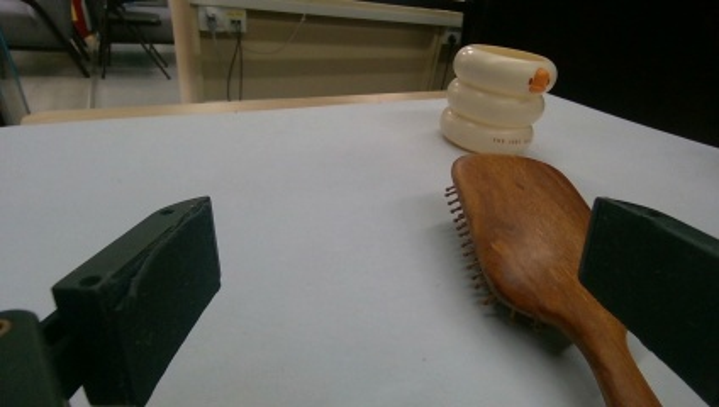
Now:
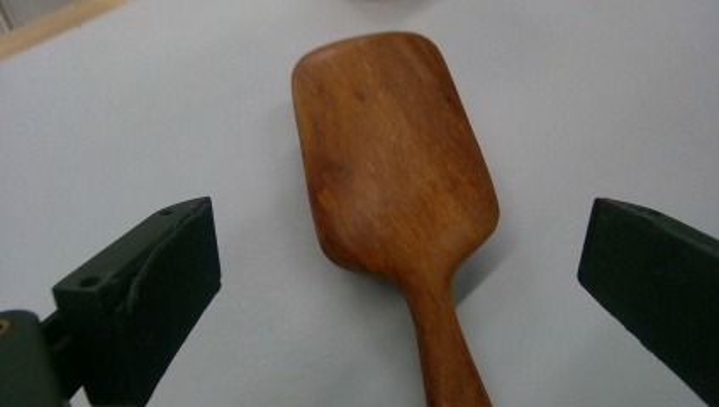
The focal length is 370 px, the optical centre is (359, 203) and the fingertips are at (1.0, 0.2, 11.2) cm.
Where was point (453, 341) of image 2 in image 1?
[647, 391]
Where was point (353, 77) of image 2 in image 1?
[512, 173]
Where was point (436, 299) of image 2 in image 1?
[620, 347]
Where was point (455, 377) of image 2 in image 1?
out of view
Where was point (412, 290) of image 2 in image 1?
[594, 335]
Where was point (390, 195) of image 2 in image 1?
[562, 254]
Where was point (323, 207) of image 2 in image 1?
[497, 252]
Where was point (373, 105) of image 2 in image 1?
[533, 194]
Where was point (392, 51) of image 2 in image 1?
[538, 167]
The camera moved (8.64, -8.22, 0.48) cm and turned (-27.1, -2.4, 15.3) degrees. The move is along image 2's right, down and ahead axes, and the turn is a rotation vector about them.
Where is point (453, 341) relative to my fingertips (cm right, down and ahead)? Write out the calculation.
Match in image 1: (647, 391)
Lens distortion: small
With the camera's turn undone = (647, 391) rotated by (27.1, 2.4, -15.3) degrees = (667, 128)
Shift in x = 667 - 453 = 214 px
Pixels from centre = 667 - 359 = 308 px
Depth = (focal length × move right - pixels from centre × move ahead) / shift = (370 × 8.64 - 308 × 0.48) / 214 = (3196.8 - 147.84) / 214 = 3048.96 / 214 = 14.2 cm
Right of the camera = (x - centre x) × depth / focal length = (453 - 359) × 14.2 / 370 = 3.6 cm
Down from the camera = (y - centre y) × depth / focal length = (341 - 203) × 14.2 / 370 = 5.3 cm
Offset = (right, down, depth) - fingertips = (3.6, 5.3, 14.2) - (1.0, 0.2, 11.2) = (2.6, 5.1, 3.0) cm
If I closed now, would that point be between the fingertips? no
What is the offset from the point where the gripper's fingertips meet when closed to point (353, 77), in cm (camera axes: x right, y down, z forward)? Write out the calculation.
Match in image 1: (512, 173)
Lens distortion: small
With the camera's turn undone = (512, 173) rotated by (27.1, 2.4, -15.3) degrees = (521, -82)
Shift in x = 521 - 353 = 168 px
Pixels from centre = 521 - 359 = 162 px
Depth = (focal length × move right - pixels from centre × move ahead) / shift = (370 × 8.64 - 162 × 0.48) / 168 = (3196.8 - 77.76) / 168 = 3119.04 / 168 = 18.6 cm
Right of the camera = (x - centre x) × depth / focal length = (353 - 359) × 18.6 / 370 = -0.3 cm
Down from the camera = (y - centre y) × depth / focal length = (77 - 203) × 18.6 / 370 = -6.3 cm
Offset = (right, down, depth) - fingertips = (-0.3, -6.3, 18.6) - (1.0, 0.2, 11.2) = (-1.3, -6.5, 7.4) cm
If I closed now, would that point be between the fingertips? no
